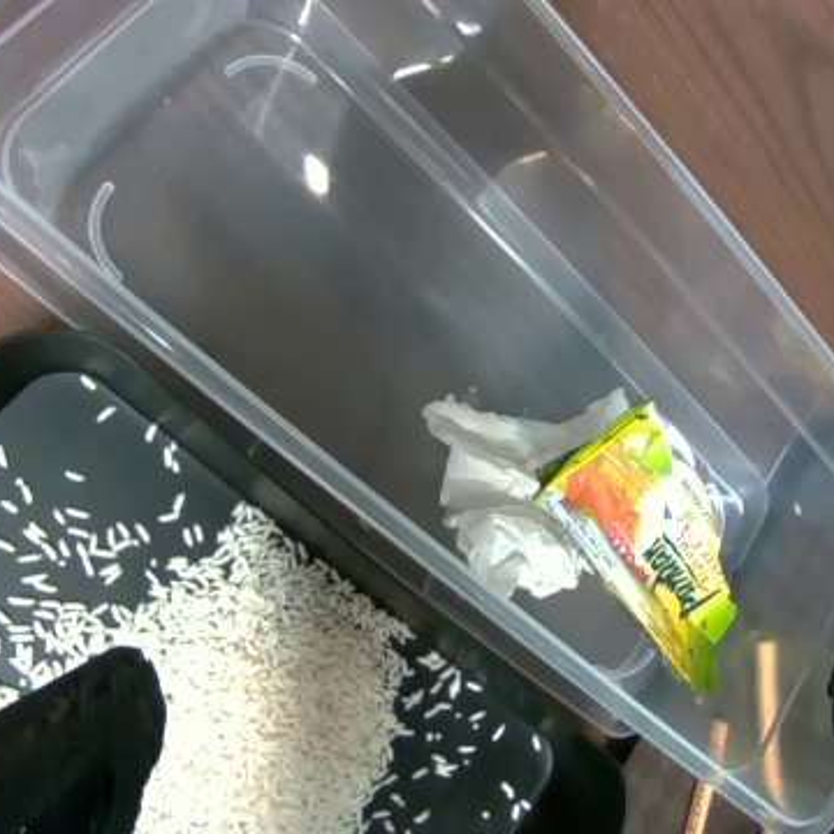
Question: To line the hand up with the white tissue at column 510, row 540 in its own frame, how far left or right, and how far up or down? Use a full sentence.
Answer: Aligning the claw with the white tissue at column 510, row 540 in gripper coordinates takes 0.007 m right and 0.081 m down.

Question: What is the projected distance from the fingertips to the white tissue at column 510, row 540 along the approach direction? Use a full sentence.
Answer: Along the tool axis, the white tissue at column 510, row 540 sits beyond the tool tip by 0.146 m.

